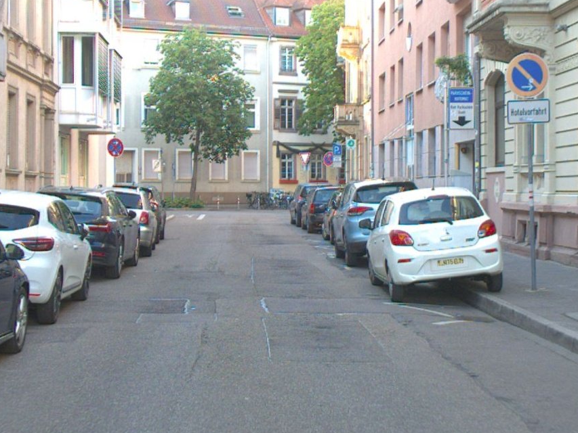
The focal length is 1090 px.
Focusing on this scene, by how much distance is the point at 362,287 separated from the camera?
17.5 m

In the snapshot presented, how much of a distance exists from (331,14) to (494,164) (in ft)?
165

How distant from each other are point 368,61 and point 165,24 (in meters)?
30.1

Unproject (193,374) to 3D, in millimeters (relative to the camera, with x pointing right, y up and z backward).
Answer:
(-800, -1261, -9194)

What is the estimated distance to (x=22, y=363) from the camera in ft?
32.6

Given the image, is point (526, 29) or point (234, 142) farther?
point (234, 142)

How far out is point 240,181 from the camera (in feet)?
262

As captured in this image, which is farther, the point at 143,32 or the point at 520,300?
the point at 143,32

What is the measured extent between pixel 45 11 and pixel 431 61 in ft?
39.3

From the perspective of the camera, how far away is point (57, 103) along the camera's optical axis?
3520cm

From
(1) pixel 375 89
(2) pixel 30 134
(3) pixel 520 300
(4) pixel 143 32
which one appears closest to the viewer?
(3) pixel 520 300

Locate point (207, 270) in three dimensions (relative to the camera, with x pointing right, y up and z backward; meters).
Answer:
(-1.55, -0.98, -20.78)

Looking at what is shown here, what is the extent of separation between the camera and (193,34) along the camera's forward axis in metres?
73.6

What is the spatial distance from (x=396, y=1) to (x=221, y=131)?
31.0 meters

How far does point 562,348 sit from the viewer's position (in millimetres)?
11155

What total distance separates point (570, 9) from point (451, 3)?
410 inches

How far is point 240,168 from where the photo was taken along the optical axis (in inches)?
3141

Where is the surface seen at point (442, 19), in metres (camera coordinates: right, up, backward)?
(4.48, 5.47, -31.82)

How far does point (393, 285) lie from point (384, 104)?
31.4 meters

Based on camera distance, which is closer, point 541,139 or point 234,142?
point 541,139

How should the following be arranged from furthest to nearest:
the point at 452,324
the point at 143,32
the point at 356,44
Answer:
the point at 143,32, the point at 356,44, the point at 452,324

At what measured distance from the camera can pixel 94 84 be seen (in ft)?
120

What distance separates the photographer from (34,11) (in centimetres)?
3158
